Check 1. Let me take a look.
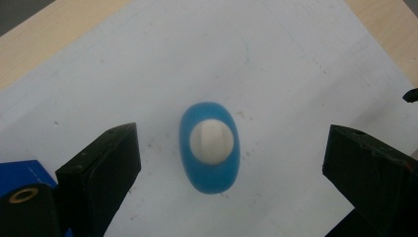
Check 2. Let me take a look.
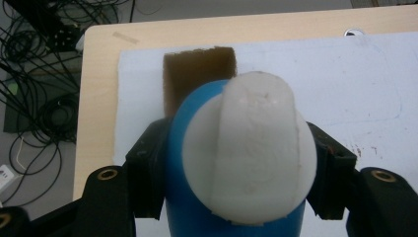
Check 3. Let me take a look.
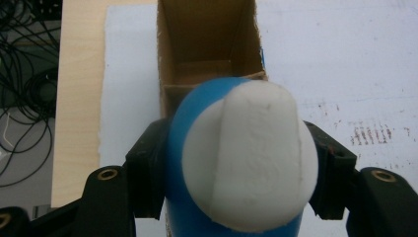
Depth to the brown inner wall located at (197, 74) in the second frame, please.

Maybe 34.9 cm.

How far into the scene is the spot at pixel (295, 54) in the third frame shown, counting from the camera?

I'd estimate 38.1 cm.

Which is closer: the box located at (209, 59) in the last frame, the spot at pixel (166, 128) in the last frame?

The closer one is the spot at pixel (166, 128) in the last frame.

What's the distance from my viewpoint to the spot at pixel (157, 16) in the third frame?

It's about 20.8 cm away.

